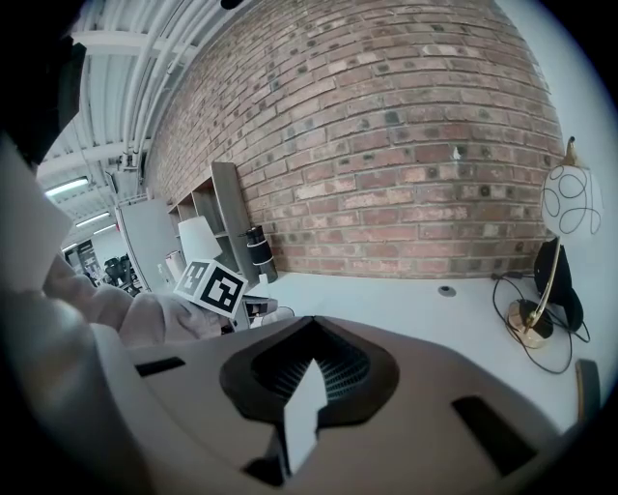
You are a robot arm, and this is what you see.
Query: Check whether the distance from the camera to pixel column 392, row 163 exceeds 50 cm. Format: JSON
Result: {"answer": false}
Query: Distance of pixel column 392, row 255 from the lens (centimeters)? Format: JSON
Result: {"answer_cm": 46.0}
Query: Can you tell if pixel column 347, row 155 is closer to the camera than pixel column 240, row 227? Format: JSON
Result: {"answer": true}
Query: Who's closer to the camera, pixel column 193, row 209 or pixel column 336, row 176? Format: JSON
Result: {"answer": "pixel column 336, row 176"}
